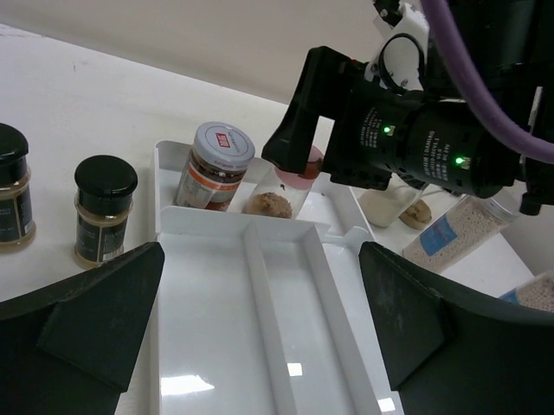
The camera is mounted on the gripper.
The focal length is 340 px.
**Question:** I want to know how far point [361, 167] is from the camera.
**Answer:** 291 millimeters

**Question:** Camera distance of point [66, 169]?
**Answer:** 351 millimeters

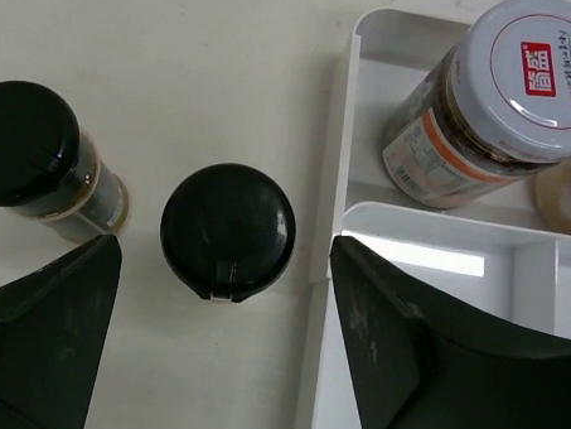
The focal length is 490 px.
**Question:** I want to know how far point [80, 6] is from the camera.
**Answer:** 263 millimeters

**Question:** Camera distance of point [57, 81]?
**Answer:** 253 millimeters

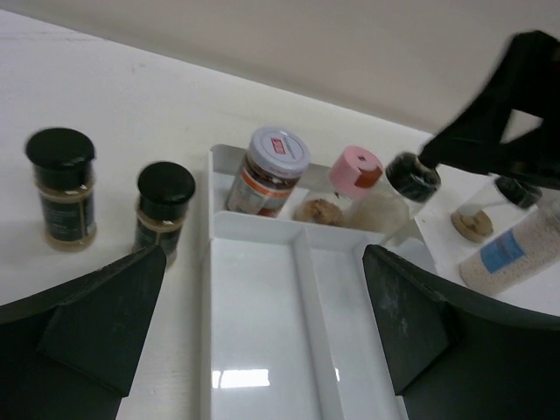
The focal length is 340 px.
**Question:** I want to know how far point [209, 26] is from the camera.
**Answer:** 545 millimeters

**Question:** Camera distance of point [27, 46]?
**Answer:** 438 millimeters

